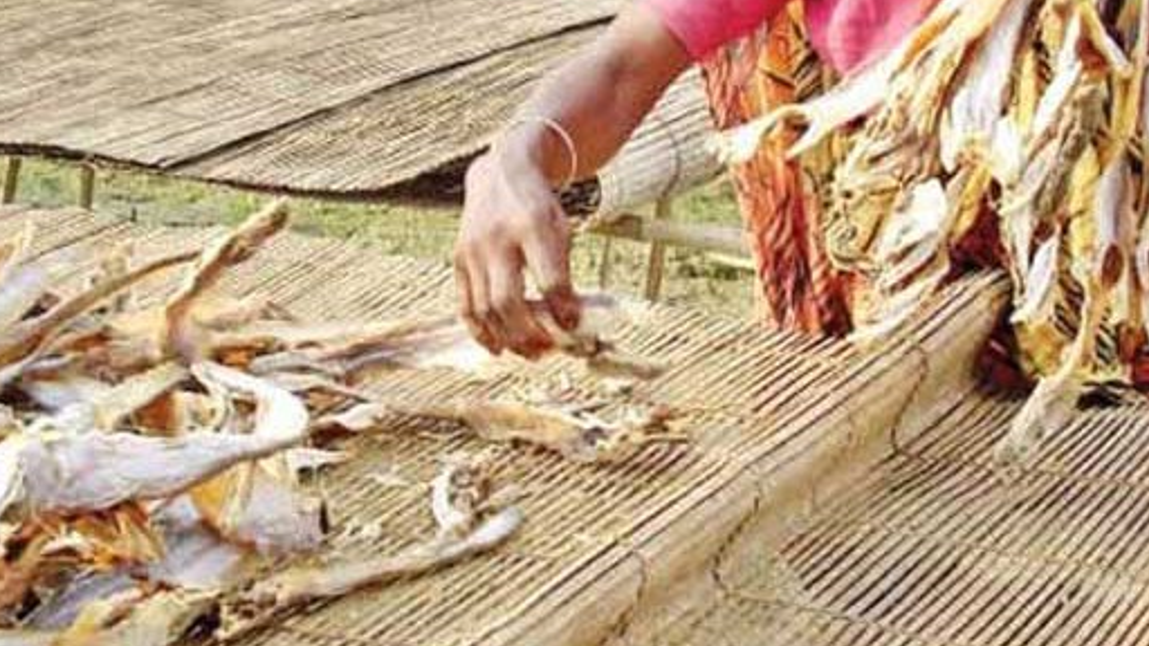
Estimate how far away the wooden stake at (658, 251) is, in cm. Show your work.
Opposite edges: (660, 200), (650, 301)
Physical size ≈ 28.1 cm
Size in the image = √((660 − 650)² + (301 − 200)²) = 101 px
Focal length ≈ 2180 px
Depth = focal length × physical size / size in the image = 2180 × 28.1 / 101 = 606.5 cm
